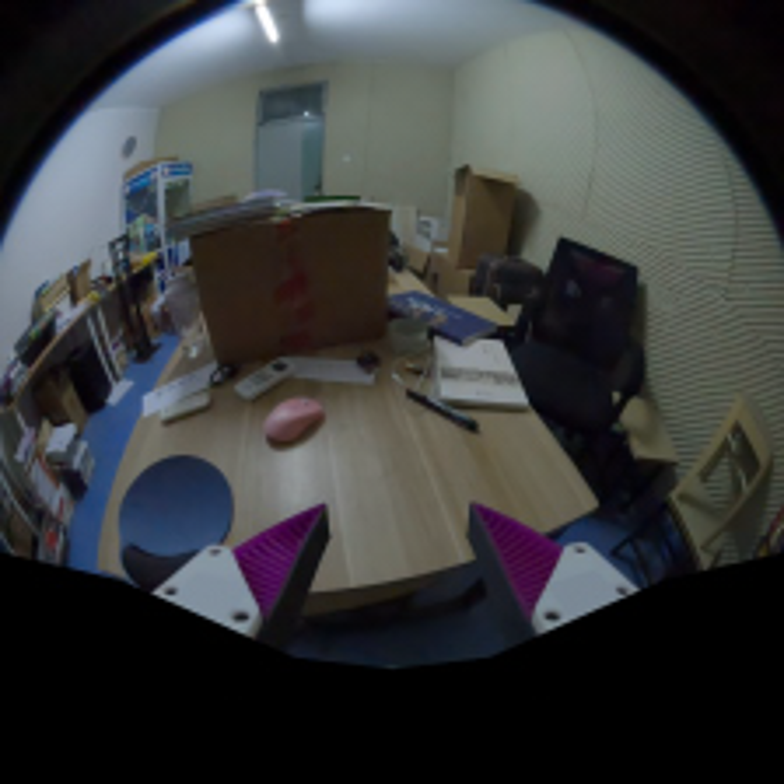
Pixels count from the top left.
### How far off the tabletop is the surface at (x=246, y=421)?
0.0 cm

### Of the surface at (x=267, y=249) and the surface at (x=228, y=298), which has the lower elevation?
the surface at (x=228, y=298)

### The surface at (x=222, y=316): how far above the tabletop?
12.6 cm

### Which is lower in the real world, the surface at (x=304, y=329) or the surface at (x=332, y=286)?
the surface at (x=304, y=329)

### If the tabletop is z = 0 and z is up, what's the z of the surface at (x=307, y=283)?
16.2 cm

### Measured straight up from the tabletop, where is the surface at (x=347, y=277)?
16.3 cm

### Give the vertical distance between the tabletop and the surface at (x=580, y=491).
0.0 cm

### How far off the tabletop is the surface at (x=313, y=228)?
27.9 cm

